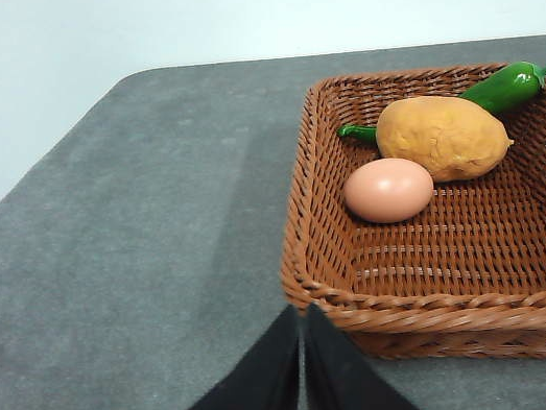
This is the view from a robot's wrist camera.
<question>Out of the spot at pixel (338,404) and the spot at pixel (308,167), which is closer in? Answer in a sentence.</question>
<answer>Of the spot at pixel (338,404) and the spot at pixel (308,167), the camera is closer to the spot at pixel (338,404).</answer>
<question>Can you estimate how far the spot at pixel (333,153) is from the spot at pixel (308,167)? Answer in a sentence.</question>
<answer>The Euclidean distance from the spot at pixel (308,167) to the spot at pixel (333,153) measures 7.1 centimeters.</answer>
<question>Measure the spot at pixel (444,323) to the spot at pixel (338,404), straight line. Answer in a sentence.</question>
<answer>The spot at pixel (444,323) and the spot at pixel (338,404) sit about 12.5 centimeters from each other.</answer>
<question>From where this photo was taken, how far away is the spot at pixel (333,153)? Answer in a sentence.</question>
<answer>Along the camera's viewing axis, the spot at pixel (333,153) is 36.3 centimeters out.</answer>
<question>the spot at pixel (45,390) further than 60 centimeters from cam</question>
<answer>Nope.</answer>
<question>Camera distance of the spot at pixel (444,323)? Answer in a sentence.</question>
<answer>The distance from the camera to the spot at pixel (444,323) is 18.7 centimeters.</answer>
